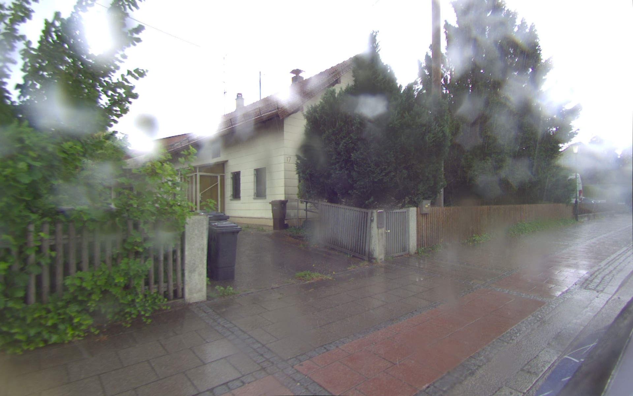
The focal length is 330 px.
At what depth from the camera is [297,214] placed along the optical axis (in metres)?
11.7

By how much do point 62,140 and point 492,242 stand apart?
11.1 meters

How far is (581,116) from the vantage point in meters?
12.0

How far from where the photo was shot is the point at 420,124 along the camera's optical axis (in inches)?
298

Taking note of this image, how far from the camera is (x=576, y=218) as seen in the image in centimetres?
1760

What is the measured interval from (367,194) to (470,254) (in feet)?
12.2

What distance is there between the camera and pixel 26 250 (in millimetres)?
3108

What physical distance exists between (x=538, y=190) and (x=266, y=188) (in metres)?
12.9

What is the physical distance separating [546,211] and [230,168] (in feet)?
46.2

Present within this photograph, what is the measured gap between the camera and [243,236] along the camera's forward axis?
907 cm

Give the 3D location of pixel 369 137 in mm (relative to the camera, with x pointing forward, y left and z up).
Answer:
(7502, -1320, 1253)

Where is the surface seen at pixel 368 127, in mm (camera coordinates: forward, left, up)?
(7465, -1283, 1461)

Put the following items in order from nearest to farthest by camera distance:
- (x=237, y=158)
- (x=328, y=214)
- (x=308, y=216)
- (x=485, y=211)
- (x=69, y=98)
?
(x=69, y=98) < (x=328, y=214) < (x=485, y=211) < (x=308, y=216) < (x=237, y=158)

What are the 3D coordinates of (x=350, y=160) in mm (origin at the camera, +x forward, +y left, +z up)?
(7949, -941, 789)

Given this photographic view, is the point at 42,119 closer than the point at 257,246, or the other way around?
the point at 42,119

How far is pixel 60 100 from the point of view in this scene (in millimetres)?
3621

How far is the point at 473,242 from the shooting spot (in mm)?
9421

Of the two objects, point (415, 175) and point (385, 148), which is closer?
point (385, 148)

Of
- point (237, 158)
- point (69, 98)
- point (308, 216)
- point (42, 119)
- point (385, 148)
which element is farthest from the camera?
point (237, 158)

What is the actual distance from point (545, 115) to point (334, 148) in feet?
35.3

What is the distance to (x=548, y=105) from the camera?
13.4m

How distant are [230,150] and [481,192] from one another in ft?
37.0

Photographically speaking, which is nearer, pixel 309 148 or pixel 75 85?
pixel 75 85
